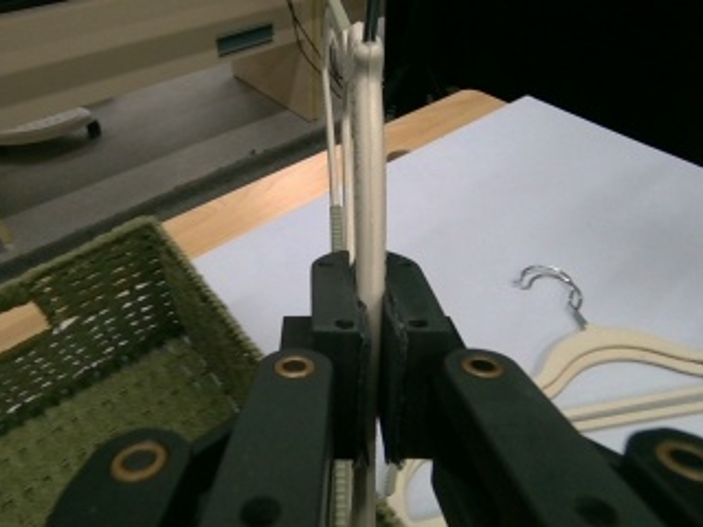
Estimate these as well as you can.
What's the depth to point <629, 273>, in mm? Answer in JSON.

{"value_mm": 483}

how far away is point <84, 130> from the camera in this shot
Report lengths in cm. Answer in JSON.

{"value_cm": 175.6}

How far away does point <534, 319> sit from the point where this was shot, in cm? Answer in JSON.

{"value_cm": 43.4}

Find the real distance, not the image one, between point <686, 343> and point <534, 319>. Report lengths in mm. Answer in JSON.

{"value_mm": 123}

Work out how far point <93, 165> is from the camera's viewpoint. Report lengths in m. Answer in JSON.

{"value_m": 1.599}

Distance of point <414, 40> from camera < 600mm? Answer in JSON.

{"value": false}

